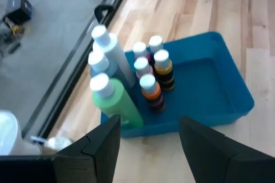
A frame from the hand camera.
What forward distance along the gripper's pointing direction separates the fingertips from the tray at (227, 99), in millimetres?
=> 205 mm.
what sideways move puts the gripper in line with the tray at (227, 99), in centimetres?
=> Approximately 17.3 cm right.
